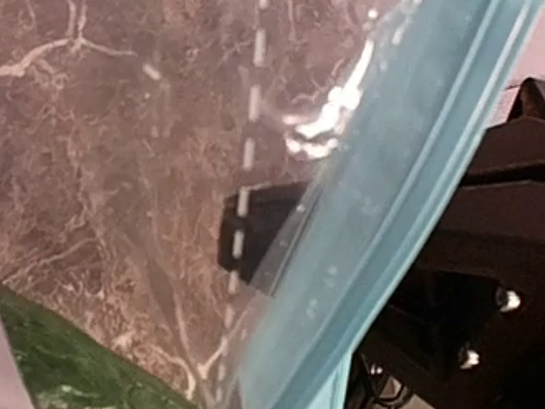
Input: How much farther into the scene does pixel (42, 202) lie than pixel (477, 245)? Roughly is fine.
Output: 169 mm more distance.
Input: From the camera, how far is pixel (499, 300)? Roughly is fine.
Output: Close to 110 mm.
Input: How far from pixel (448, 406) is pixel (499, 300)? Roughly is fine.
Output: I'd say 40 mm.
